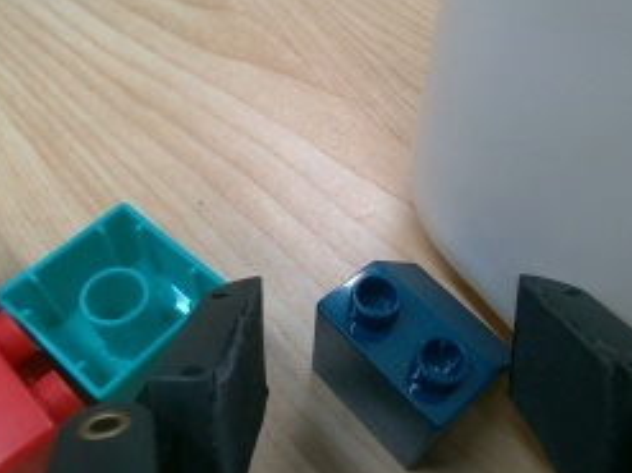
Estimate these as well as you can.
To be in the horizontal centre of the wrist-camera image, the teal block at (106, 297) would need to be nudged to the right.
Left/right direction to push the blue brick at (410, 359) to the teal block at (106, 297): left.
